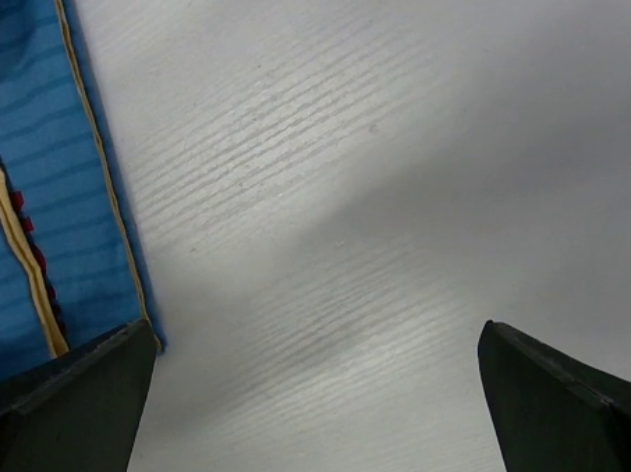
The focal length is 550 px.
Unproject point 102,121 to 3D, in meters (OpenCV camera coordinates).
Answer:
(-0.089, -0.047, 0.229)

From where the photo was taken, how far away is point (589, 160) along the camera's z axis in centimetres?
19.5

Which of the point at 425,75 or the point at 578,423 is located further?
the point at 425,75

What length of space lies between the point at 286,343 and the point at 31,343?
0.402 feet

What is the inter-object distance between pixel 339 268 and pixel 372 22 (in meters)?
0.094

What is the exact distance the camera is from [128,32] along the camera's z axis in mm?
218

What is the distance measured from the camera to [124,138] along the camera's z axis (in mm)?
229

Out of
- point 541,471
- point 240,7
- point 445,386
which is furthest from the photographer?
point 445,386

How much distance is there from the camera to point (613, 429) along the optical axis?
79mm

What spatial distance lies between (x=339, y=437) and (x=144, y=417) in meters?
0.097

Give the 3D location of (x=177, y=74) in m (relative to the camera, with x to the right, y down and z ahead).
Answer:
(-0.054, -0.064, 0.218)

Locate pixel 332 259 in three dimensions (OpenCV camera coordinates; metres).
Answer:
(0.007, 0.010, 0.224)

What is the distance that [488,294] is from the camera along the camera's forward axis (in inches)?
8.44

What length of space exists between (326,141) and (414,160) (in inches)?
1.35

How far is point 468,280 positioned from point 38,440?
0.543 feet

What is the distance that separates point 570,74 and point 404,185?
0.068 m

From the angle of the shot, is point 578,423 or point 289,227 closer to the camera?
point 578,423

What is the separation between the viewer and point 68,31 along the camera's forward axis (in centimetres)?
21.9

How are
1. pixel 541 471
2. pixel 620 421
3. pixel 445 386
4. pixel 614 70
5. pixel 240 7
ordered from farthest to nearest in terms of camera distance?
pixel 445 386 > pixel 240 7 > pixel 614 70 > pixel 541 471 > pixel 620 421

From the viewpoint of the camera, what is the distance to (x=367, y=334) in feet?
0.751

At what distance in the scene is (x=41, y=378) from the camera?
0.100 metres

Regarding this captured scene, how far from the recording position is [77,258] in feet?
0.805
